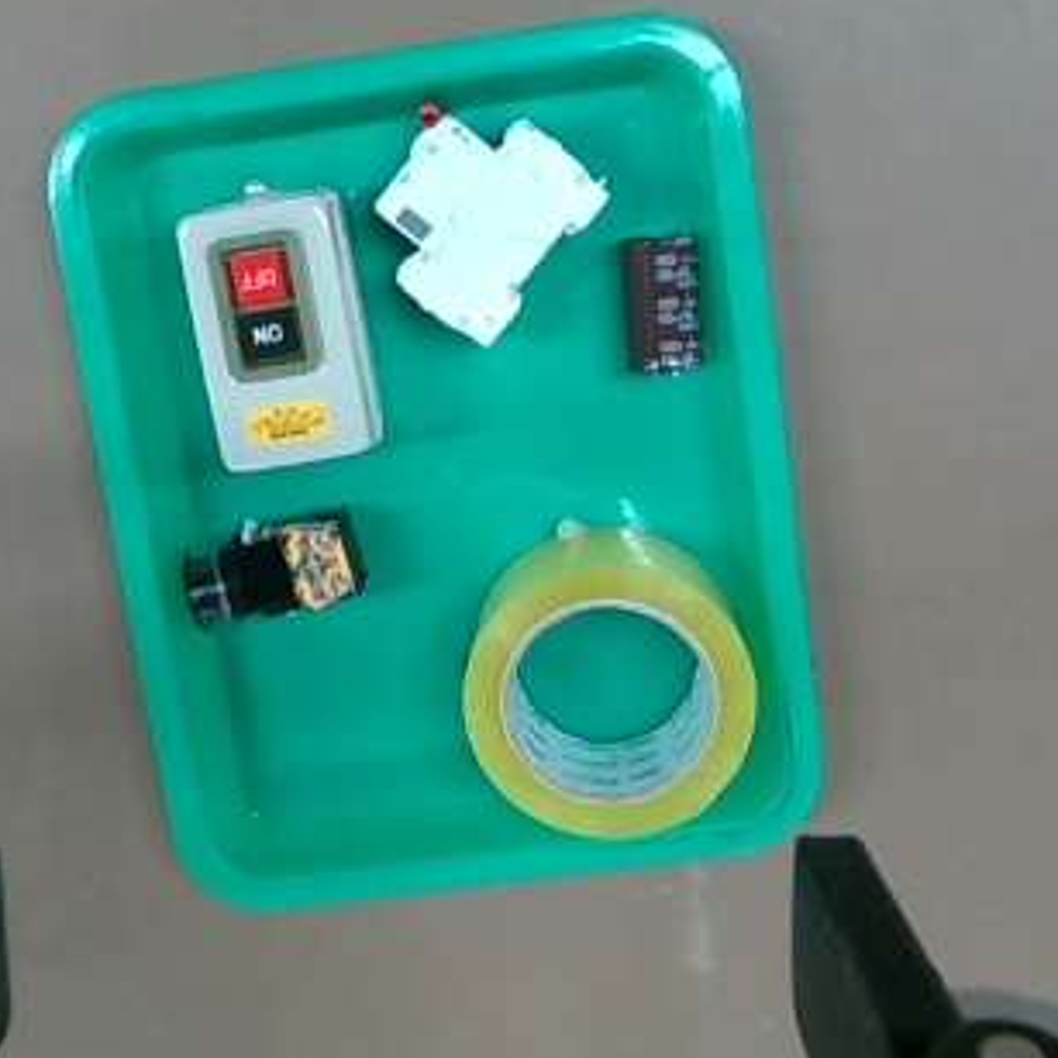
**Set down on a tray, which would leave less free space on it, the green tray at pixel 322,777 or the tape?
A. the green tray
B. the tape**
A

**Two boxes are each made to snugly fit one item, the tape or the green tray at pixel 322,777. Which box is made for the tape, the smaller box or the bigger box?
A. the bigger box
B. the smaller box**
B

